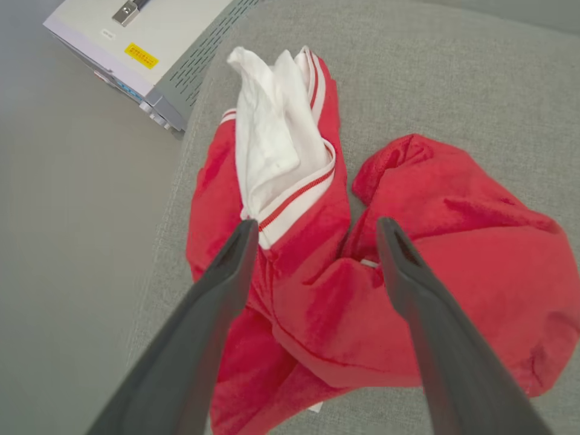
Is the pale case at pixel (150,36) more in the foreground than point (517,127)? no
